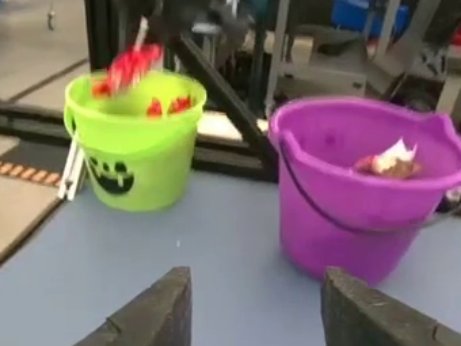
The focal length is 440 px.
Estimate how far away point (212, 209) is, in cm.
49.4
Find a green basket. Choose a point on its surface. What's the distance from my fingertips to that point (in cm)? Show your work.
Where the fingertips would meet: at (260, 282), depth ≈ 10.9 cm
Green basket: at (138, 147), depth ≈ 42.3 cm
Forward = object depth − fingertip depth = 42.3 − 10.9 = 31.4 cm
Right of the fingertips ≈ -8.6 cm
Down from the fingertips ≈ -7.7 cm
Total distance = √(forward² + right² + down²) = √(31.4² + (-8.6)² + (-7.7)²) = 33.5 cm
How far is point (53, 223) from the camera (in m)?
0.456
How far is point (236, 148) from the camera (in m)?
0.580
